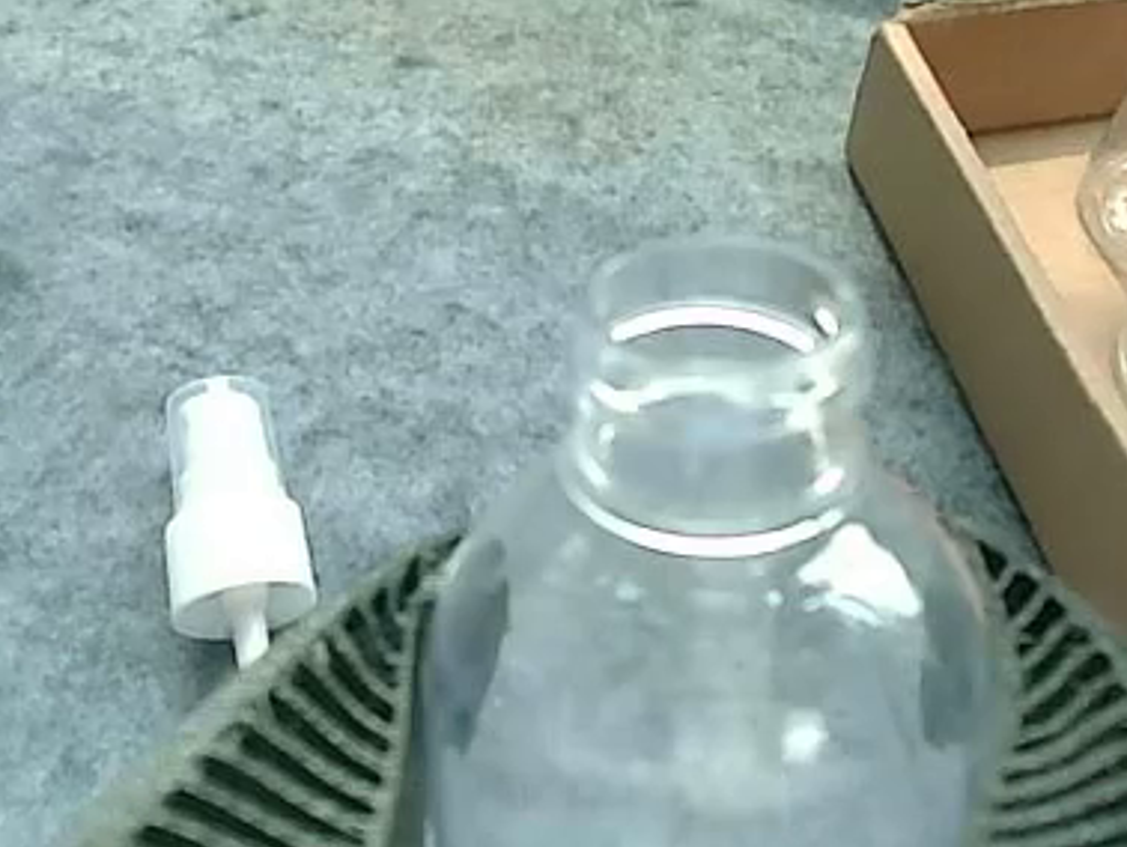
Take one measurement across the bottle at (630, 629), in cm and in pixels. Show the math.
Physical span ≈ 4.3 cm
Endpoints: (430, 629), (985, 629)
Span in the image = 985 - 430 = 555 px
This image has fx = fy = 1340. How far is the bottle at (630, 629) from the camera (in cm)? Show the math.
Depth = focal length × physical span / span in the image = 1340 × 4.3 / 555 = 10.4 cm
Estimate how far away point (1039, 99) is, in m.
0.32
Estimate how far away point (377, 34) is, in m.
0.32
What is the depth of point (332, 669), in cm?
10.1
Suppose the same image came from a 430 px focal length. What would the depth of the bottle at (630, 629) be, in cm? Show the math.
Depth = focal length × physical span / span in the image = 430 × 4.3 / 555 = 3.3 cm
